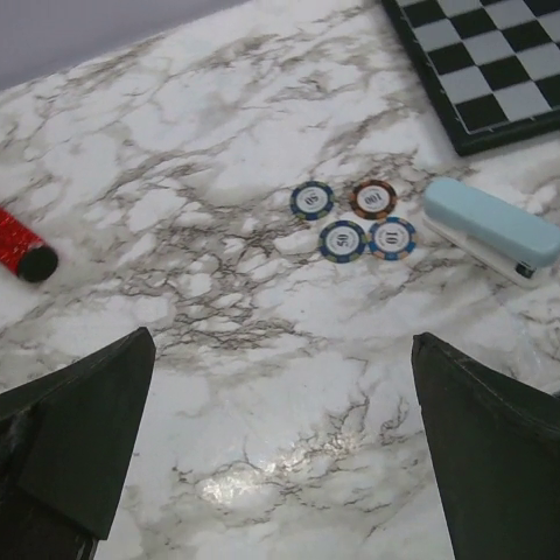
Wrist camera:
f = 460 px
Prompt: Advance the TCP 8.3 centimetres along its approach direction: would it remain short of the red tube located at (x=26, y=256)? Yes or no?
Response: yes

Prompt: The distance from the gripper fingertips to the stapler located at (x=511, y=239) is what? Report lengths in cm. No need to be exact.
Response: 22 centimetres from the fingertips.

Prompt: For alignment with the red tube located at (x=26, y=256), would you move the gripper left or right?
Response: left

